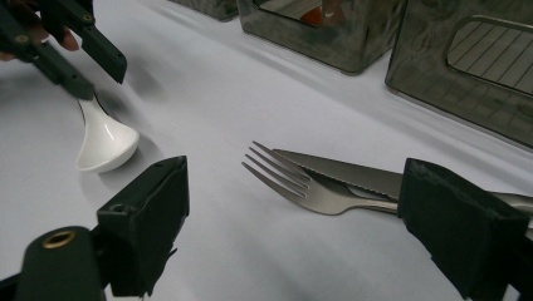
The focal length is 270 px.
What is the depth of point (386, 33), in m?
0.216
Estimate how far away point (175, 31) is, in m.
0.323
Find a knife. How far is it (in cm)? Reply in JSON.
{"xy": [376, 181], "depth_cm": 14.8}
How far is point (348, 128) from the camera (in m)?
0.185
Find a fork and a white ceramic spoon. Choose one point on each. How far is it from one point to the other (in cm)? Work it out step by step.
Fork: at (316, 192), depth ≈ 15.4 cm
White ceramic spoon: at (112, 138), depth ≈ 19.5 cm
Difference across the image ≈ 14.2 cm
Depth difference = 19.5 − 15.4 = 4.1 cm
Total distance = √(difference across the image² + depth difference²) = √(14.2² + 4.1²) = 14.8 cm
